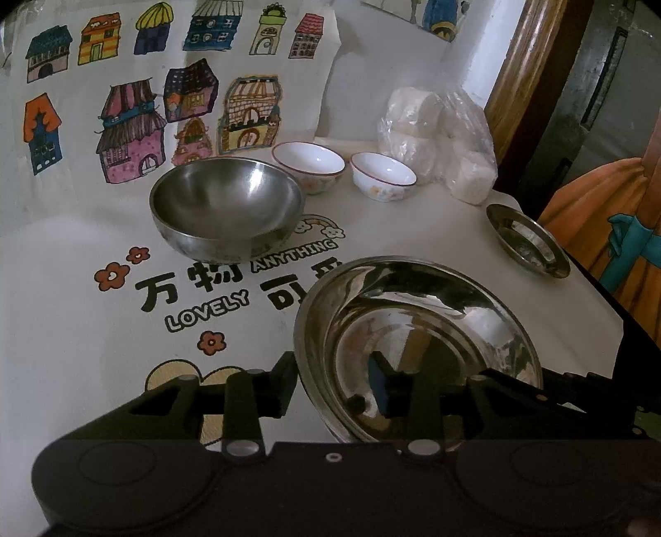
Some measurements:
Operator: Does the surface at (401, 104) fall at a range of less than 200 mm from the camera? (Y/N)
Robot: N.
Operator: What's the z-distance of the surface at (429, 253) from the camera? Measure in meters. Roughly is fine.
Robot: Measured from the camera, the surface at (429, 253) is 0.32 m away.
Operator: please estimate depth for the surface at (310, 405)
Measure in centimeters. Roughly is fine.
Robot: The distance from the camera to the surface at (310, 405) is 18 cm.
